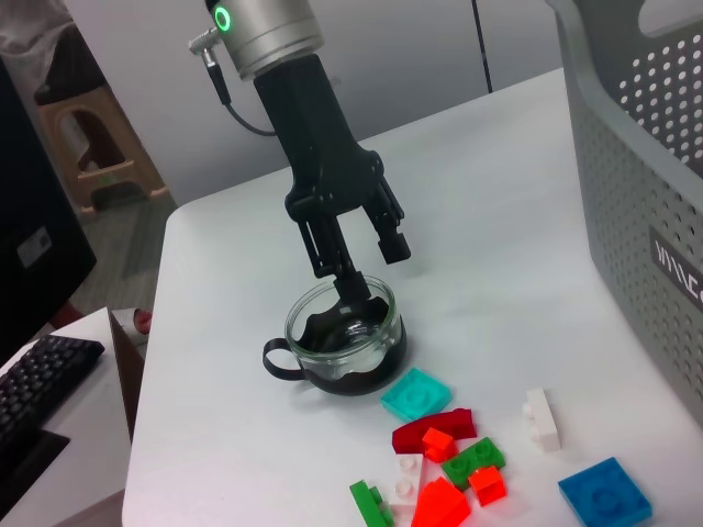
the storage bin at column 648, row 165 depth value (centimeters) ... 27.3
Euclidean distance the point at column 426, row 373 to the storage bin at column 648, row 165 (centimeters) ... 20.4
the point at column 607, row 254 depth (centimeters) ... 39.4
